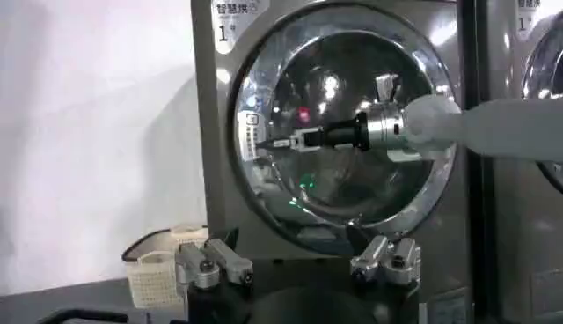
measured depth of the door at <352, 75>: 0.679 meters
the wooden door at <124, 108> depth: Wooden door not found
measured depth of the spot at <526, 172>: 0.711 meters
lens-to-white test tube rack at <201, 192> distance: Not in the image
3D dist the spot at <225, 209> to the spot at <246, 76>: 0.290 meters
